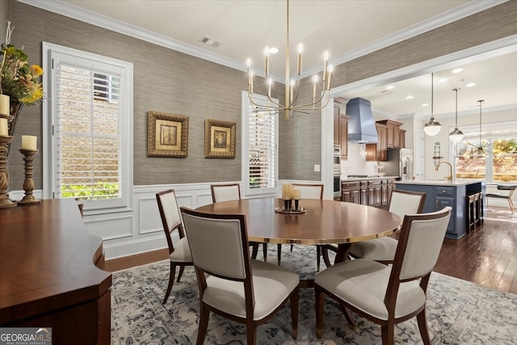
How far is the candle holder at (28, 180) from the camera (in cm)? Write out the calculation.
Edge pixels: (30, 149), (28, 204)
True size ≈ 35.6 cm
Size in pixels = sqrt((30 - 28)^2 + (204 - 149)^2) = 55 px
Focal length ≈ 260 px
Distance from the camera = focal length * true size / size in pixels = 260 * 35.6 / 55 = 168.3 cm
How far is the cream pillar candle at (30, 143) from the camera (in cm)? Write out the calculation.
Edge pixels: (21, 143), (37, 143)
True size ≈ 10.4 cm
Size in pixels = 37 - 21 = 16 px
Distance from the camera = focal length * true size / size in pixels = 260 * 10.4 / 16 = 169.0 cm
